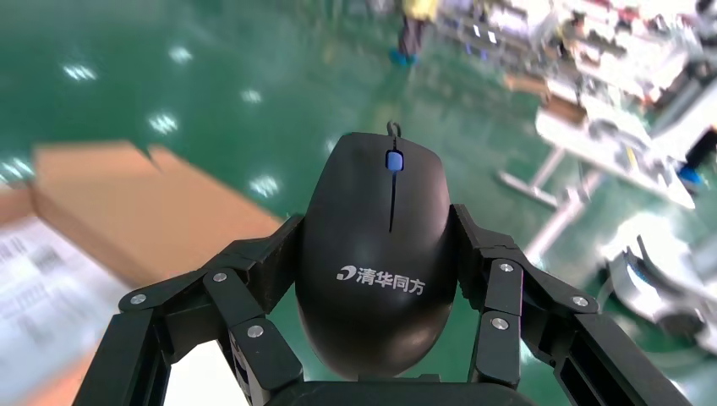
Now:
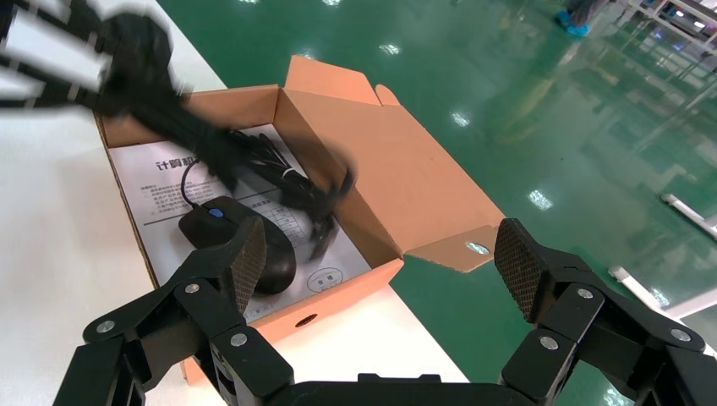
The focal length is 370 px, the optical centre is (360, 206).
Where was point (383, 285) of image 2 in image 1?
hidden
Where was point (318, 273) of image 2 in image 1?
hidden
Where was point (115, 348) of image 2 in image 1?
on the gripper
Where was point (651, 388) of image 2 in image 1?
on the gripper
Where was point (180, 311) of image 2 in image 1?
on the gripper
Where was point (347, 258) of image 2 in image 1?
hidden
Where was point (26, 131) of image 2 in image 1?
out of view
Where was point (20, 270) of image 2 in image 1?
out of view
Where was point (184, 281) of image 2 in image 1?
on the gripper
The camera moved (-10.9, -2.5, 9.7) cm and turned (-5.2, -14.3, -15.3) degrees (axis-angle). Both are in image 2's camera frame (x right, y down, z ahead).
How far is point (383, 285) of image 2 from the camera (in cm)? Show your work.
Match in image 1: hidden, so can't triangulate
Depth ~ 36.0 cm
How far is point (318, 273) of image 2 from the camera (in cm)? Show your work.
Match in image 1: hidden, so can't triangulate
Depth ~ 35.1 cm
